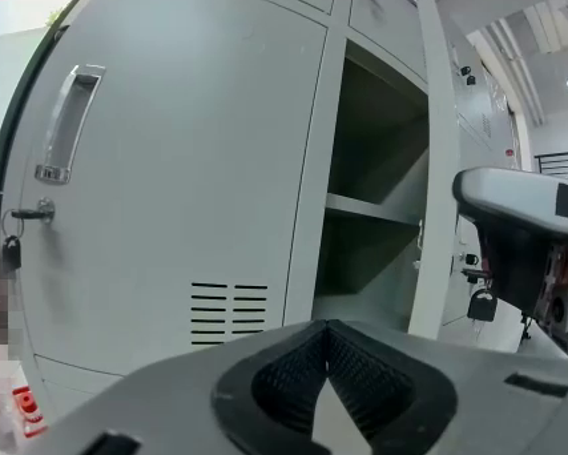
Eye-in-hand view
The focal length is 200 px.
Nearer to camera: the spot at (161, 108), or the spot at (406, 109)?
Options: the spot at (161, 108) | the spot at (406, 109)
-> the spot at (161, 108)
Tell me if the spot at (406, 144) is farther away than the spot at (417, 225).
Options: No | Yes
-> Yes
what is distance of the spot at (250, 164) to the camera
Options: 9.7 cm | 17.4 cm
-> 17.4 cm
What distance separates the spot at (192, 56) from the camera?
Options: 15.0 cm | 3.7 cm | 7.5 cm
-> 15.0 cm
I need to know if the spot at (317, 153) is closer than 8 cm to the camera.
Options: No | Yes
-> No
